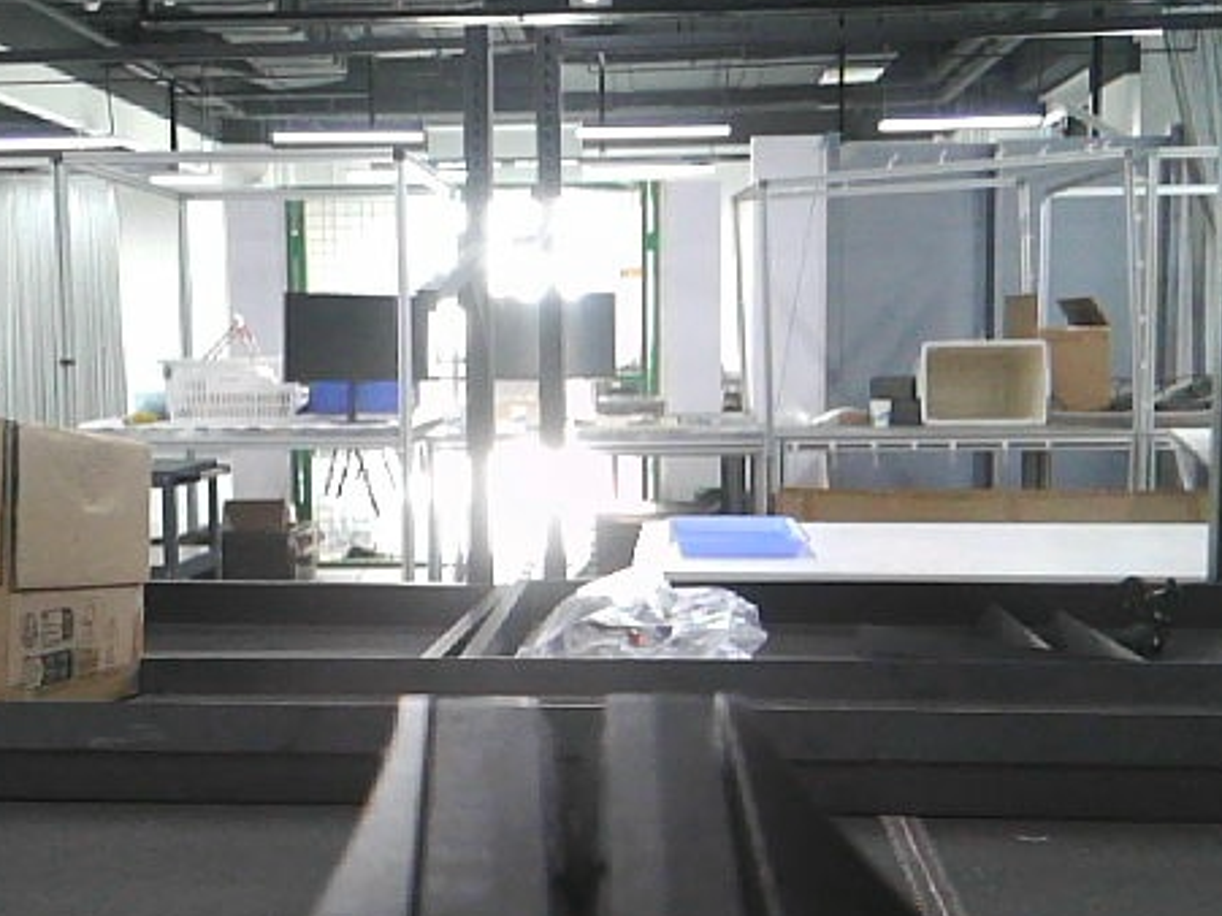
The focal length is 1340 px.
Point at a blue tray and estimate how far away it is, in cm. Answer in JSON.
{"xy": [741, 543], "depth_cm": 235.5}
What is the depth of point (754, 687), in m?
1.175
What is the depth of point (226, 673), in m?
1.284
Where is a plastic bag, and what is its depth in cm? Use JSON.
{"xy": [627, 613], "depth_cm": 170.5}
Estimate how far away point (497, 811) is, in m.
0.092
